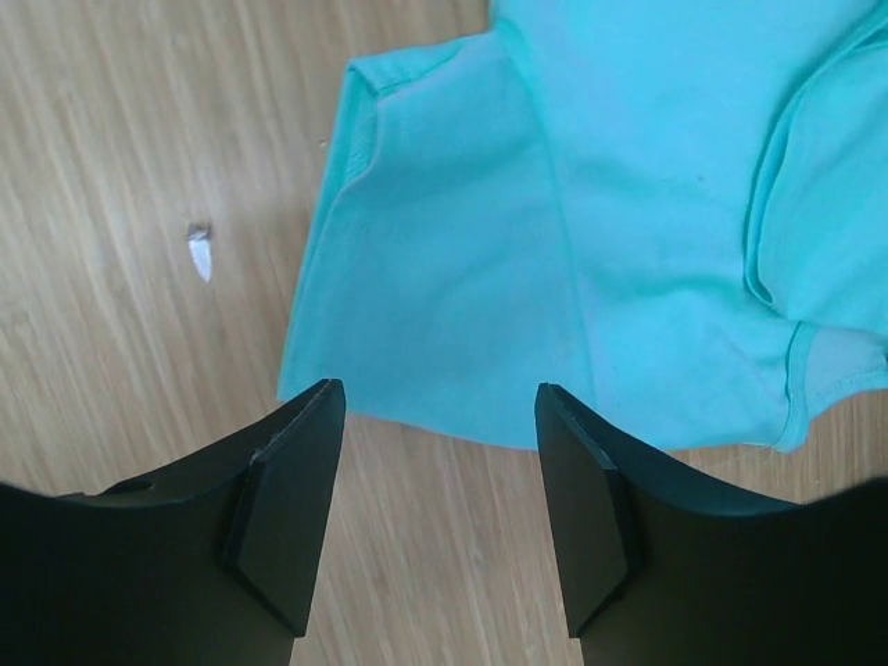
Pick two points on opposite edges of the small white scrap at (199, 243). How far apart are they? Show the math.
Physical size ≈ 1.9 cm
Edge pixels: (199, 224), (199, 275)
Size in pixels = 275 − 224 = 51 px
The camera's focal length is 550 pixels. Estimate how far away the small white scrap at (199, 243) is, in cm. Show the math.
Distance from the camera = focal length × physical size ÷ size in pixels = 550 × 1.9 ÷ 51 = 20.5 cm
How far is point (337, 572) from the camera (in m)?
0.236
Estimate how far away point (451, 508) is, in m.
0.247
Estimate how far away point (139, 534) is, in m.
0.052
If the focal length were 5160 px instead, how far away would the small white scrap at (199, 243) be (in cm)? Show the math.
Distance from the camera = focal length × physical size ÷ size in pixels = 5160 × 1.9 ÷ 51 = 192.2 cm
